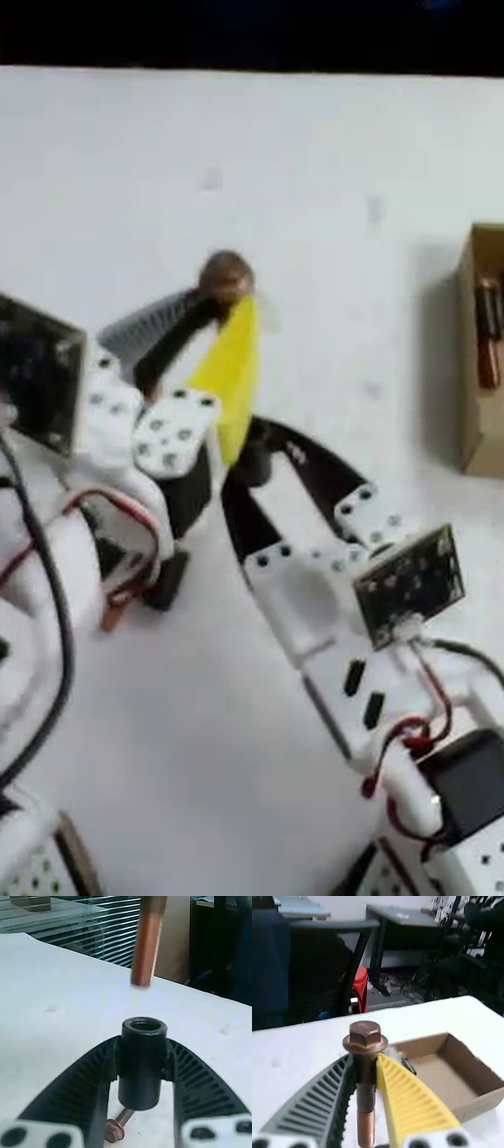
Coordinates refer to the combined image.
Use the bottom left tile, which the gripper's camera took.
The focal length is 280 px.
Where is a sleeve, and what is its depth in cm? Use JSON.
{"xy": [141, 1062], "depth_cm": 11.6}
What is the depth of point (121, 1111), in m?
0.27
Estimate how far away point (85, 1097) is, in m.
0.09
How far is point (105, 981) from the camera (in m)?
0.55
